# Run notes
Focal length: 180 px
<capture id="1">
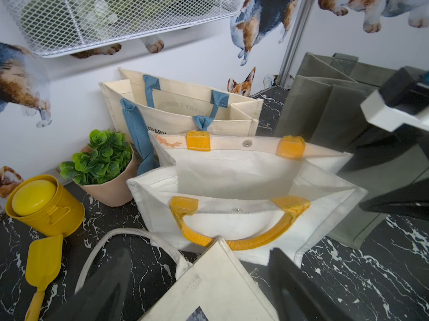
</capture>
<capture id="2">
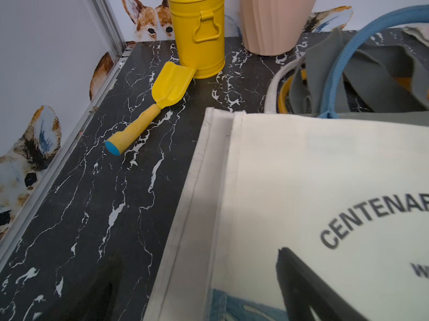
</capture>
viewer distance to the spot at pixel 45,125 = 29.6 cm.
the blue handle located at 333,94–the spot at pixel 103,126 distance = 32.3 cm.
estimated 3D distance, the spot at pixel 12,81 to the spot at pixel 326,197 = 42.1 cm.
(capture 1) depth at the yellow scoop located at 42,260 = 34.3 cm.
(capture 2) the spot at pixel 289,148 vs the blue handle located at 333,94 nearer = The spot at pixel 289,148.
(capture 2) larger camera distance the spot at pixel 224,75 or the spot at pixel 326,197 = The spot at pixel 224,75.
